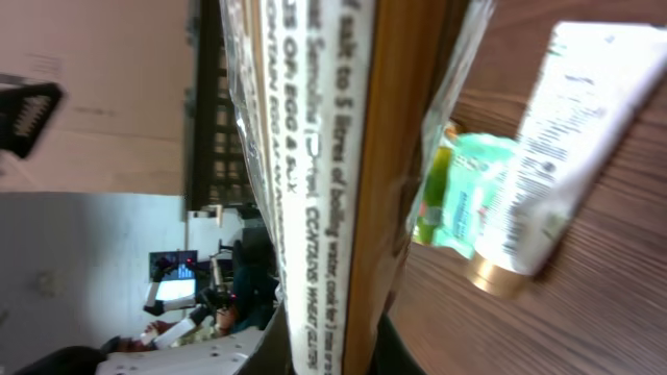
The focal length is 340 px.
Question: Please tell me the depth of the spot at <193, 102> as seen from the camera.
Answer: 41.3 cm

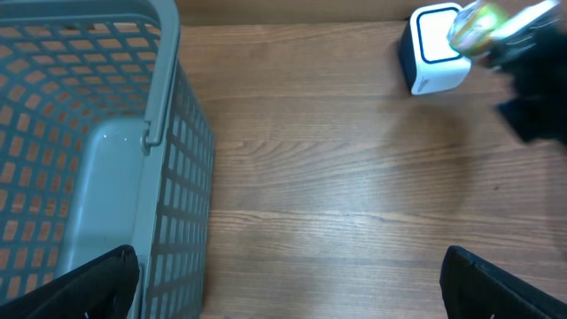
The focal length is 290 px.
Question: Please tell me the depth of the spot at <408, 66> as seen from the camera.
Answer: 50.8 cm

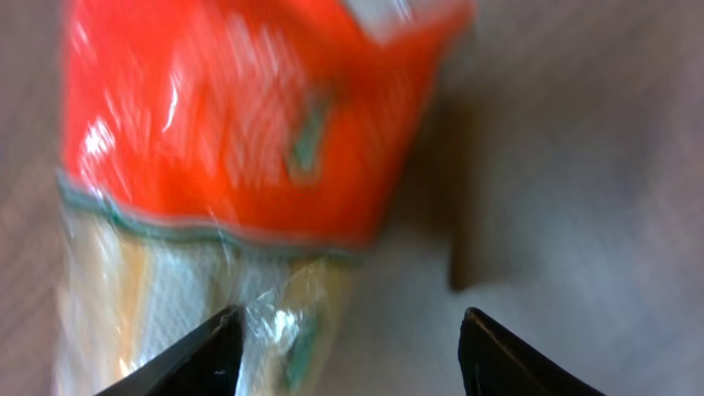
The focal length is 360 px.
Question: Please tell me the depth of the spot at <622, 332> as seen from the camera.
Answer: 10.1 cm

